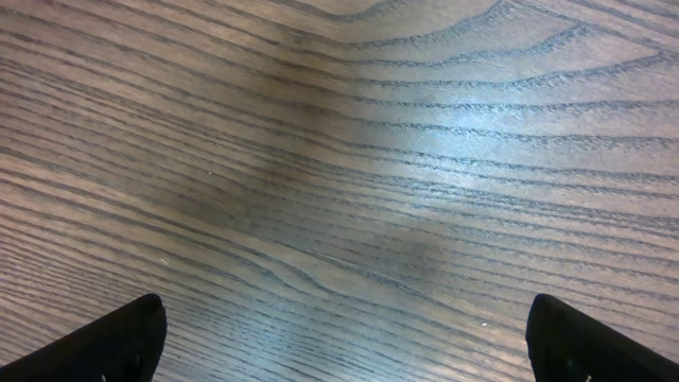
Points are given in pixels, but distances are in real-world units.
<question>dist the spot at (225, 225) to the spot at (148, 308)?</question>
<answer>6.9 centimeters</answer>
<question>Estimate how far from the lens the spot at (447, 189) is.</question>
<answer>14.6 centimeters</answer>
<question>I'd like to know the distance between the spot at (606, 250) and the spot at (530, 320).</question>
<answer>8.4 centimeters</answer>
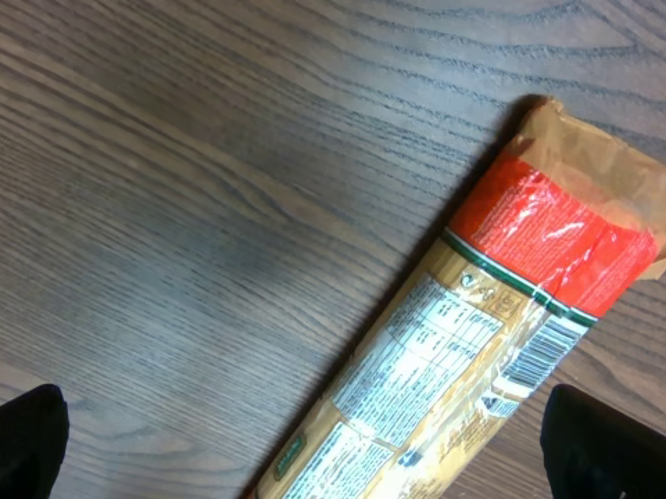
<question>dist the spot at (475, 330) to the spot at (278, 261)?</question>
<answer>9.6 centimeters</answer>
<question>Estimate how far from the lens the spot at (3, 50) is.</question>
<answer>18.1 centimeters</answer>
<question>I'd like to know the distance between the spot at (240, 154) and the spot at (251, 82).</question>
<answer>3.2 centimeters</answer>
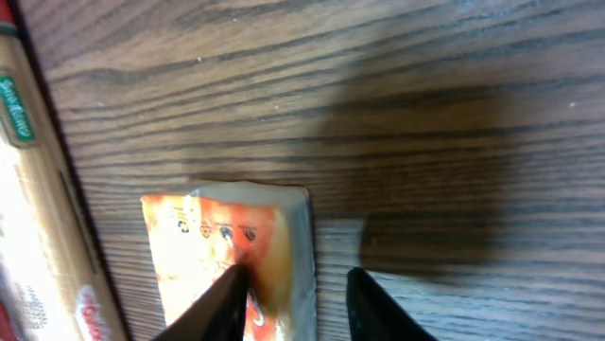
<question>dist the spot at (444, 242) to the spot at (335, 265)?</question>
<answer>3.7 centimeters</answer>
<question>Estimate how far from the lens the spot at (556, 250) is.</question>
<answer>8.0 centimeters</answer>
<question>I'd like to know the distance between the spot at (173, 17) and the spot at (360, 257).</question>
<answer>10.5 centimeters</answer>
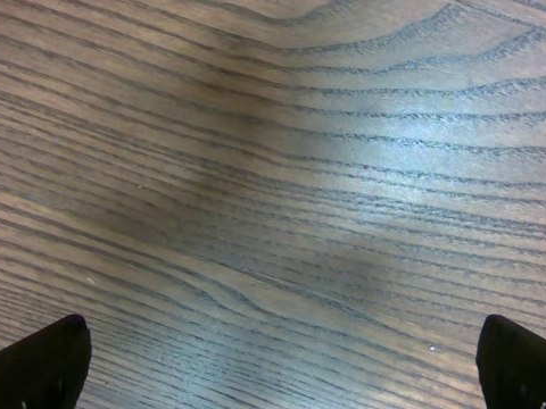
<question>dist the spot at (230, 85) to the spot at (134, 385)?</question>
<answer>13.7 centimeters</answer>
<question>Estimate how far from the lens the spot at (453, 327) is.</question>
<answer>15.1 centimeters</answer>
<question>I'd like to know the distance between the spot at (182, 47) and the spot at (340, 85).</question>
<answer>6.3 centimeters</answer>
